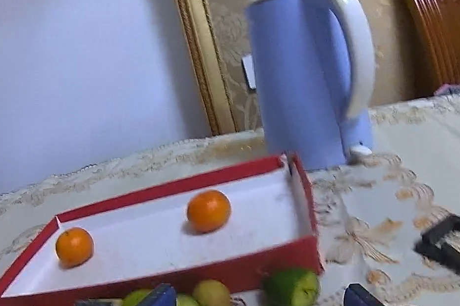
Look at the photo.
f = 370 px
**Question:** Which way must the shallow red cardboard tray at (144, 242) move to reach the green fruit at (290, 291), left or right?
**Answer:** right

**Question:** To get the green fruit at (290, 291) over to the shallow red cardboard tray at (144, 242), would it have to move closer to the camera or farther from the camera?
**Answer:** farther

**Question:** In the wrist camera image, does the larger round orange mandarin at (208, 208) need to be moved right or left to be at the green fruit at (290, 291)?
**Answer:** right

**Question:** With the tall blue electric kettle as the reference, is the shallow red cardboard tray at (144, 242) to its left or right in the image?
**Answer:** left

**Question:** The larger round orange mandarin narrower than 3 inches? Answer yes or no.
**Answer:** yes

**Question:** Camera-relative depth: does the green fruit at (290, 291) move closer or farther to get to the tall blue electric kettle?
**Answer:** farther

